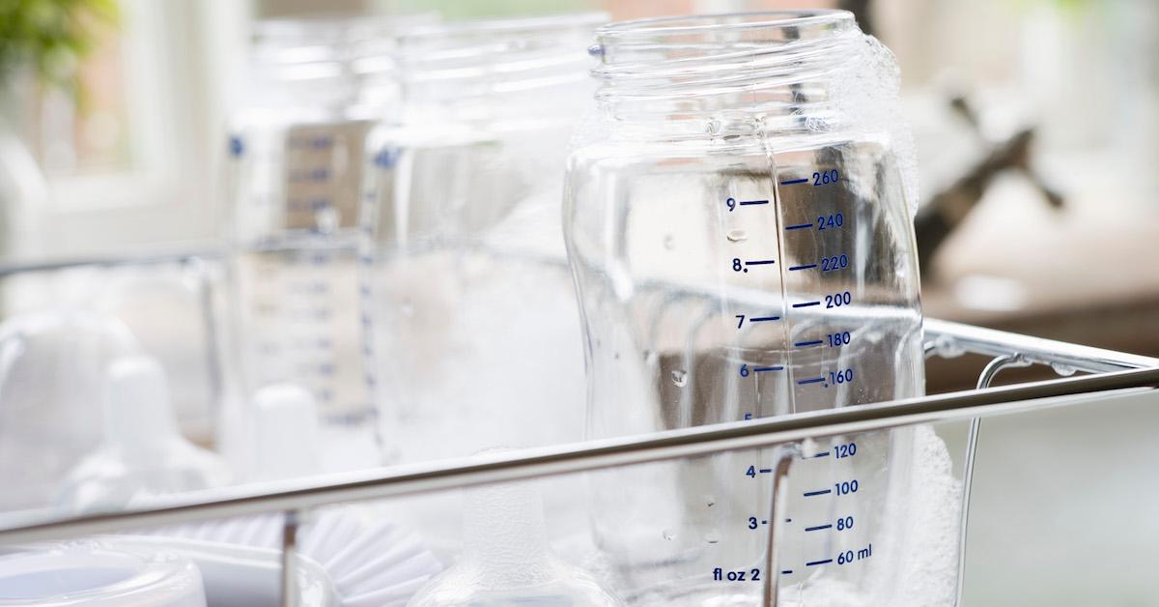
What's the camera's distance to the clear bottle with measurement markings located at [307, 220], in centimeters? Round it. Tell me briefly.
I'd estimate 54 cm.
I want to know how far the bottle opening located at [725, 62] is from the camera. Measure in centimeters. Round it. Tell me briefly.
Roughly 36 cm from the viewpoint.
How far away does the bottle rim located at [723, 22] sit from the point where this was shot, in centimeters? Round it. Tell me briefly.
The camera is 36 cm from the bottle rim located at [723, 22].
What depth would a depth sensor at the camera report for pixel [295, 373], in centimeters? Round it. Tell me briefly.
It's about 53 cm away.
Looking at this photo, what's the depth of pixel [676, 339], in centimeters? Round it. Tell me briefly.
It's about 37 cm away.
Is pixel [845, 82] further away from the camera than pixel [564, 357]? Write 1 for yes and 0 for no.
0
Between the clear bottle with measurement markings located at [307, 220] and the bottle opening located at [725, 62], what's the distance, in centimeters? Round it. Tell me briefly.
Approximately 21 cm.
